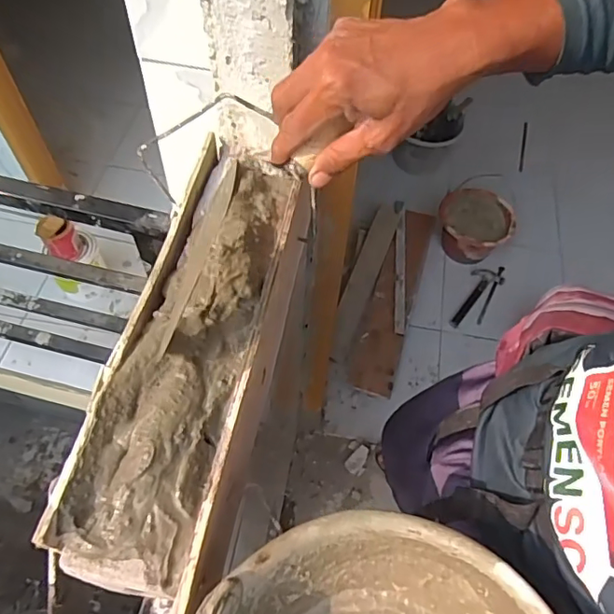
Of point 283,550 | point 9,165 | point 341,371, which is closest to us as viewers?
point 283,550

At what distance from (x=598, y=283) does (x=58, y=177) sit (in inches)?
78.13

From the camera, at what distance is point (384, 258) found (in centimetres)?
180.9

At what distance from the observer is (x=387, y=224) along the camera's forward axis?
72.61 inches

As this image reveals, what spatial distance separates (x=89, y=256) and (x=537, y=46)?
167.7 centimetres

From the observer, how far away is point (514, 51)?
0.350m

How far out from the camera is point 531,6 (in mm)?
353

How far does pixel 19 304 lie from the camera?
1.332 metres

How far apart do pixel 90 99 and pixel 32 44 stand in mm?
306

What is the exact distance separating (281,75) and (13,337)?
4.349 ft

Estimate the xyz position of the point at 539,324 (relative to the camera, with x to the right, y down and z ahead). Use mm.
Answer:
(255, 19, 583)

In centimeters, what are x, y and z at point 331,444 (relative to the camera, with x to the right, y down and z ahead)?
(6.8, 38.0, 146.8)

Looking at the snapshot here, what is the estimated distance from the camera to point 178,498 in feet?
1.297

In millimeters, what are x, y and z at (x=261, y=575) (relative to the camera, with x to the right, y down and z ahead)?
(-32, 190, 376)

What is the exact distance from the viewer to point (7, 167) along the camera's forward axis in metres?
1.767

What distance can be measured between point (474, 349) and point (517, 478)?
4.154ft

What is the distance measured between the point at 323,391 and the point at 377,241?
57.6 centimetres

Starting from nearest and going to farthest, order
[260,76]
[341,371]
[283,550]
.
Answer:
[283,550], [260,76], [341,371]

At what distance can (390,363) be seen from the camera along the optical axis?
154.5cm

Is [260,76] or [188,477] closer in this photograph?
[188,477]

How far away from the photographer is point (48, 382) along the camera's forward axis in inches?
68.18

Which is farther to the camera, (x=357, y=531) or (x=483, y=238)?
(x=483, y=238)

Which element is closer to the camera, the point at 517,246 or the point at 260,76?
the point at 260,76
